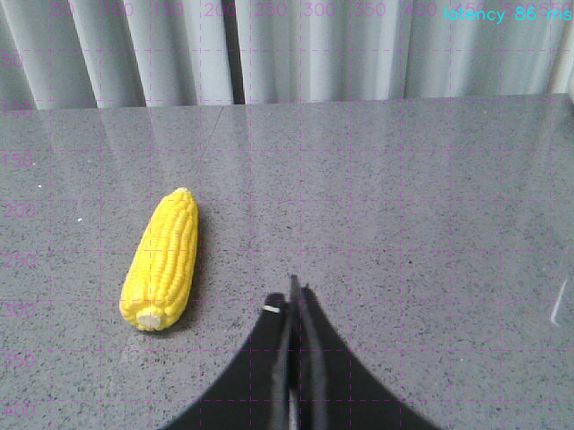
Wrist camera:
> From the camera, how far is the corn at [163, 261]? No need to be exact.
35 cm
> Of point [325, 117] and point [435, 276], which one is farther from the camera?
point [325, 117]
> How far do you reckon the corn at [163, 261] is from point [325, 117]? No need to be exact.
42 cm
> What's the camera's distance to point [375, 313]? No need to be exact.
36 cm
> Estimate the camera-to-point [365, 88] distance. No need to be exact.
76 cm
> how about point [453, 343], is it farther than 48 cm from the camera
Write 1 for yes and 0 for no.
0
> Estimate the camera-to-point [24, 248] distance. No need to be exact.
44 cm
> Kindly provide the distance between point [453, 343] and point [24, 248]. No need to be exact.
41 cm
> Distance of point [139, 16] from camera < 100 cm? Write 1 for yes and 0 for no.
1
